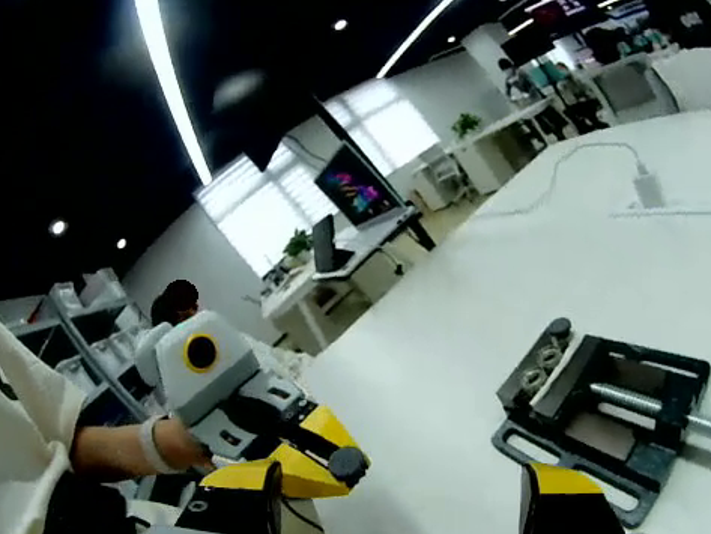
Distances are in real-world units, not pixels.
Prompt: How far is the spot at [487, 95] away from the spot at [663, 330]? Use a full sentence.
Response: The distance separating the spot at [487, 95] and the spot at [663, 330] is roughly 589.2 centimetres.

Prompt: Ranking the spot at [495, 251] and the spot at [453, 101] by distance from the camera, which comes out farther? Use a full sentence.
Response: In this photo, of the spot at [495, 251] and the spot at [453, 101], the more distant one is the spot at [453, 101].

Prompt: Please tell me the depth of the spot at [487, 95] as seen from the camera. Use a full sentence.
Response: Measured from the camera, the spot at [487, 95] is 473.5 centimetres away.

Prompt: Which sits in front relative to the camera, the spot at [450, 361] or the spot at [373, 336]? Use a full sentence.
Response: In this photo, of the spot at [450, 361] and the spot at [373, 336], the one closer to the camera is the spot at [450, 361].

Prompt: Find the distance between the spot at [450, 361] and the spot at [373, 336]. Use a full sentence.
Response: Measured point to point, the spot at [450, 361] and the spot at [373, 336] are 23.5 centimetres apart.

